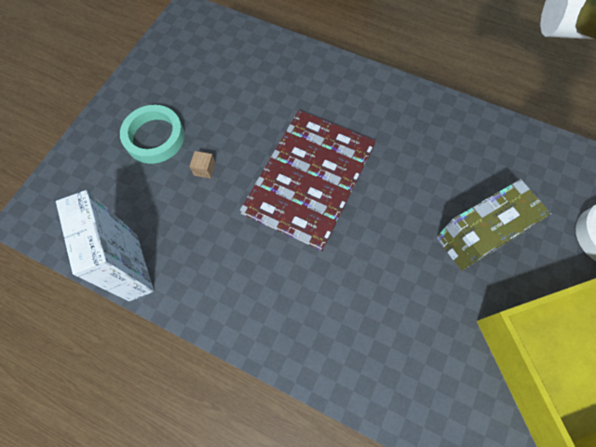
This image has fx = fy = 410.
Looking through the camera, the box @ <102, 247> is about 48.0 cm away.
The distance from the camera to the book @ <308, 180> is 67.3 cm.
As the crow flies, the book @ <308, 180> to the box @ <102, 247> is 32.6 cm.
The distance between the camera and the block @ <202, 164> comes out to 66.9 cm.
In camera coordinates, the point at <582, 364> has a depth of 57.5 cm.
